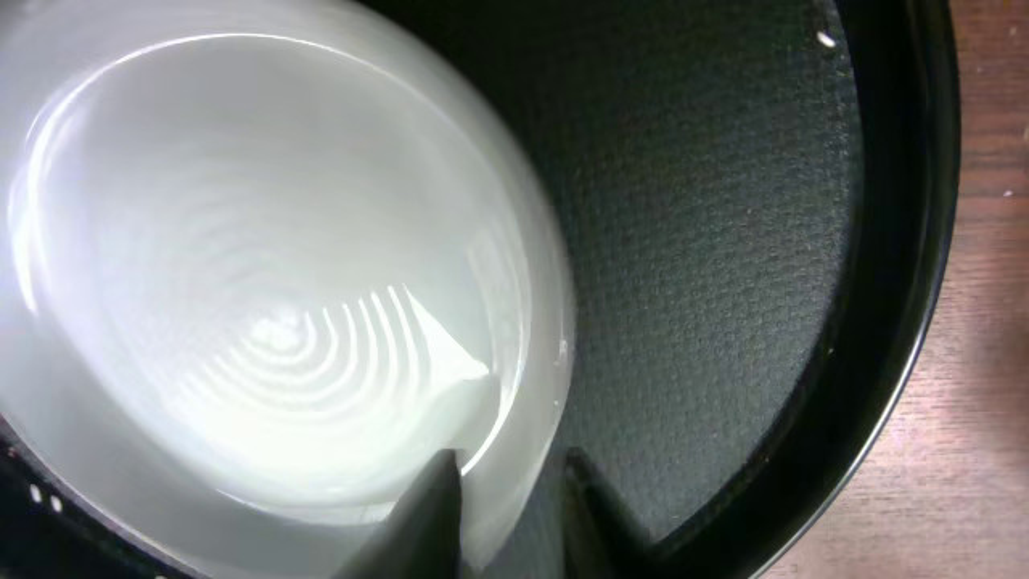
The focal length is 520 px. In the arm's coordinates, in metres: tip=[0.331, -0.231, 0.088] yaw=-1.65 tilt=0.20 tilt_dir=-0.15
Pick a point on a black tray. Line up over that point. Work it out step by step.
Black tray: pixel (742, 147)
Where the gripper would land: (510, 318)
Offset right in the picture ≈ 0.074 m
Offset up in the picture ≈ 0.060 m
Picture right, in the arm's axes = (cos(yaw), sin(yaw)) = (cos(-1.65), sin(-1.65)) = (-0.079, -0.997)
Picture up, in the arm's axes = (-sin(yaw), cos(yaw)) = (0.997, -0.079)
Move = offset right × picture right + offset up × picture up = 0.074 × (-0.079, -0.997) + 0.060 × (0.997, -0.079) = (0.054, -0.079) m
New position = tip + move = (0.331, -0.231) + (0.054, -0.079) = (0.385, -0.310) m
Distance to move = √(0.054² + (-0.079)²) = 0.096 m
Lined up before the move (within 0.02 m)? 0.096 ≥ 0.02, so no
